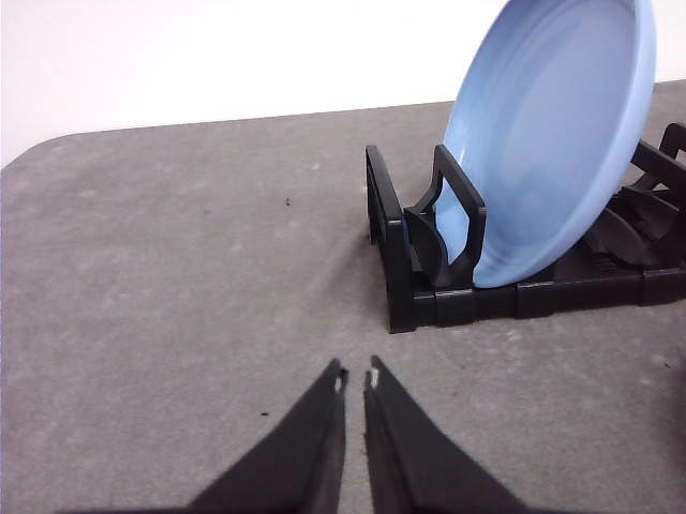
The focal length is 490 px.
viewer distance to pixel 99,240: 42.2 centimetres.
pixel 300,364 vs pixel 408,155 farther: Pixel 408,155.
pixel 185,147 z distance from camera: 61.0 centimetres.
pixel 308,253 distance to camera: 38.4 centimetres.
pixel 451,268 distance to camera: 30.3 centimetres.
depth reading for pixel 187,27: 62.7 centimetres.
